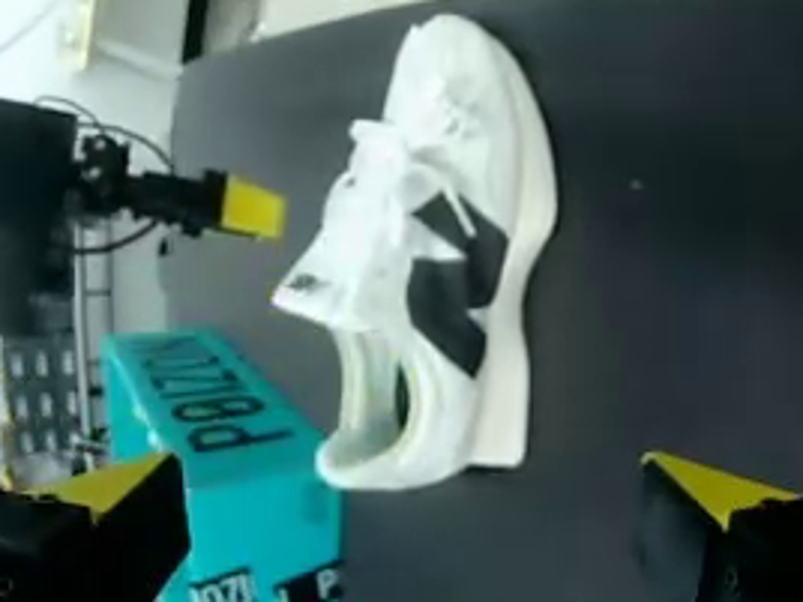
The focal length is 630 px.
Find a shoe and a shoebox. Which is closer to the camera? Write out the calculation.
Shoe: pixel (441, 214), depth ≈ 34.8 cm
Shoebox: pixel (253, 594), depth ≈ 52.2 cm
Compare the depths: 34.8 < 52.2
Answer: shoe
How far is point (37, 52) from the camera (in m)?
2.65
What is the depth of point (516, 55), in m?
0.39
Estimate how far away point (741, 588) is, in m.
0.06
